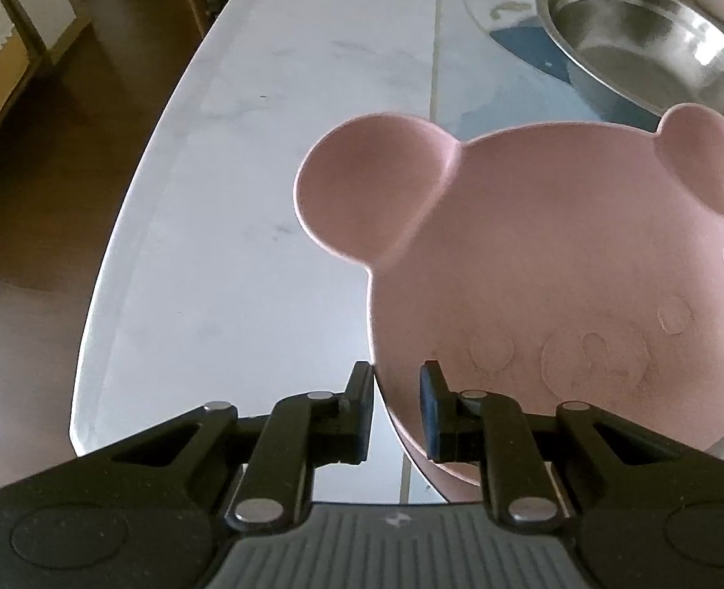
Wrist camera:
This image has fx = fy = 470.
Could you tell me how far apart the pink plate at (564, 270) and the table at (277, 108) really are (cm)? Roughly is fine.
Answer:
22 cm
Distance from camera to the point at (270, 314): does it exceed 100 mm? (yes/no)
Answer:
Yes.
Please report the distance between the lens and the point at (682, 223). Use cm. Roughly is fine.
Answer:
It's roughly 18 cm from the lens.
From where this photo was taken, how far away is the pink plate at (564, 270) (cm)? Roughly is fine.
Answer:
Estimated at 18 cm.
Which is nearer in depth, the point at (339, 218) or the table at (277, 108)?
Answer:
The closer one is the point at (339, 218).
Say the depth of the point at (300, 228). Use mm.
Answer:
That's 255 mm.
